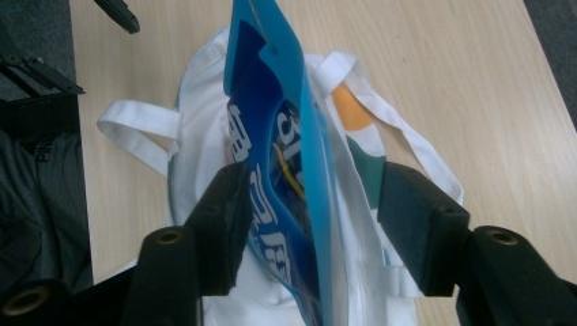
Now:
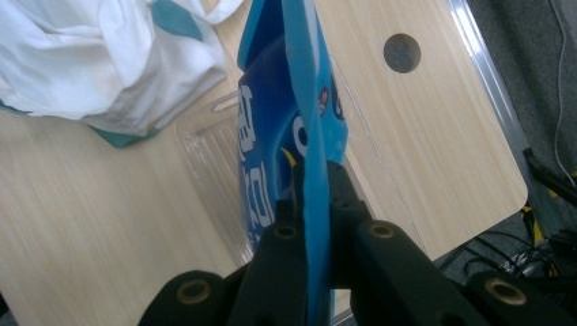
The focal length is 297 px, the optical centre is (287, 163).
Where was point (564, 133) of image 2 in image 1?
out of view
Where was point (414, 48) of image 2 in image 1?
out of view
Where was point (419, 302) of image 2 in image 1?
on the gripper
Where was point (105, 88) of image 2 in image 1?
out of view
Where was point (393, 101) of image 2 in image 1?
out of view
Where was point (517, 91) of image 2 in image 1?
out of view
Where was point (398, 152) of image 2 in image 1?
out of view
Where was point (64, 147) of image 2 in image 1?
out of view
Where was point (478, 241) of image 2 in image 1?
out of view
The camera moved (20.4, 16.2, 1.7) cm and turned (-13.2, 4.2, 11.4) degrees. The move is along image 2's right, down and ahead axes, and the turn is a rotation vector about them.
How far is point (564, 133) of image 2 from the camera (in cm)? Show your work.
Same point in image 1: out of view, so can't triangulate
Depth ≈ 109.5 cm
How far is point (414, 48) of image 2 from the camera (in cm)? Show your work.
Same point in image 1: out of view, so can't triangulate
Depth ≈ 36.3 cm
